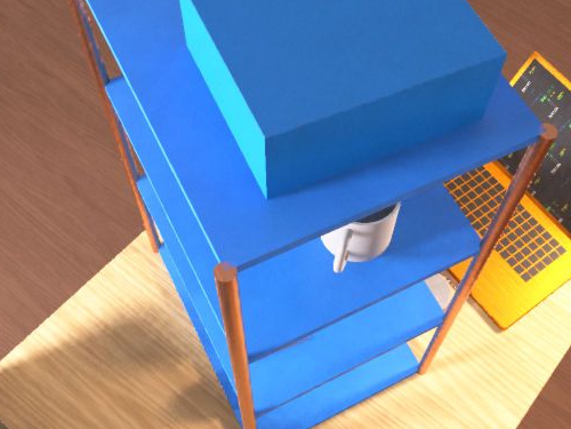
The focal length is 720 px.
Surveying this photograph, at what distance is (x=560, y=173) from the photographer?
132.7cm

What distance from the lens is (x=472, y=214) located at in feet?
4.452

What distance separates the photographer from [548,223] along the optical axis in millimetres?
1348

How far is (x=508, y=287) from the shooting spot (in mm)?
1280

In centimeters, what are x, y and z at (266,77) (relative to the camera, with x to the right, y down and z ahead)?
(-1.4, -10.3, 54.6)

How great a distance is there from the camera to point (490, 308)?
126.0 centimetres

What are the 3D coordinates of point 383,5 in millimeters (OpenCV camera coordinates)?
(80, -170, 586)

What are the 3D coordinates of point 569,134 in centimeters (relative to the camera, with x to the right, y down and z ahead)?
(52.9, -15.0, 130.5)

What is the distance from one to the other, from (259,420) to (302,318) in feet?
1.473

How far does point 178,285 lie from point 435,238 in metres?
0.591

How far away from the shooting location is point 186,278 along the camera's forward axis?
104.5 cm

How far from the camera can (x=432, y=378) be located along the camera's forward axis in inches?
47.57

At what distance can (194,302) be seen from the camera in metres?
1.026

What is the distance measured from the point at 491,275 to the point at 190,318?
548 mm

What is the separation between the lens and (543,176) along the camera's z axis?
4.432 feet
